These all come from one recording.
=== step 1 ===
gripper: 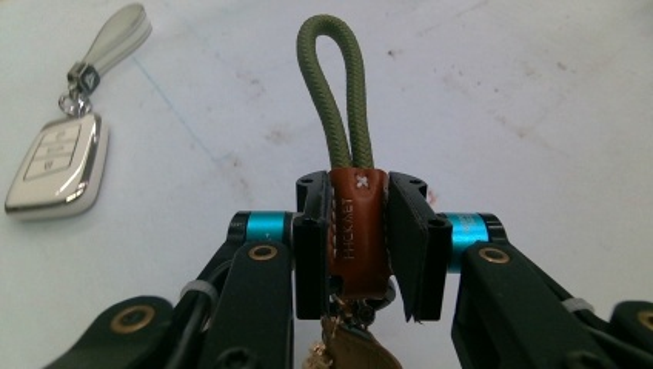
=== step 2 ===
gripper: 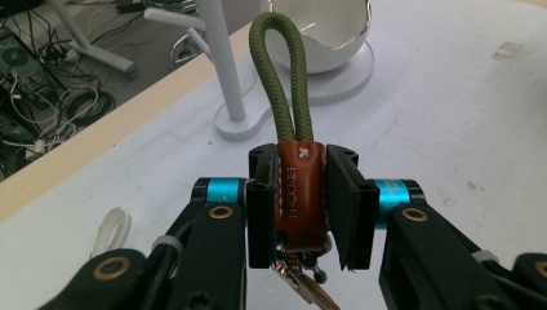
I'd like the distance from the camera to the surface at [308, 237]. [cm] 9.5 centimeters
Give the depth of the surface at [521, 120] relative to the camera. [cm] 31.6 centimeters
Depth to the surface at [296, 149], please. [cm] 10.4 centimeters
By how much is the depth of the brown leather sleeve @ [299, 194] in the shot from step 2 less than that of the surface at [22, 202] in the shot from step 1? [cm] 7.4 centimeters
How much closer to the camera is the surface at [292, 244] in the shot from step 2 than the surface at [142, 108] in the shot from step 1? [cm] 13.5 centimeters
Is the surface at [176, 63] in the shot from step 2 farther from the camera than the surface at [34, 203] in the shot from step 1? yes
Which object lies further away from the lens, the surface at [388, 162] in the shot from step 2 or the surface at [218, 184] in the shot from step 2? the surface at [388, 162] in the shot from step 2
